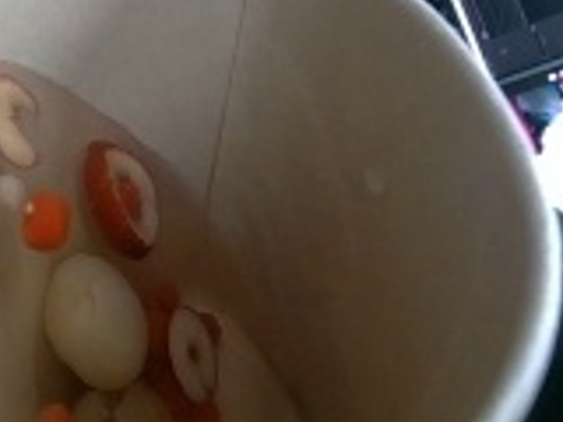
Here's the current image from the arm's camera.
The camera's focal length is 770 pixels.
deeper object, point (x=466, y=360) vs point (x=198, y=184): Point (x=198, y=184).
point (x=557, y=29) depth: 168.5 cm.
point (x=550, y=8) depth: 167.9 cm.
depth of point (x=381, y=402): 10.3 cm.
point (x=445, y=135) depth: 9.2 cm.
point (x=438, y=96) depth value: 9.2 cm.
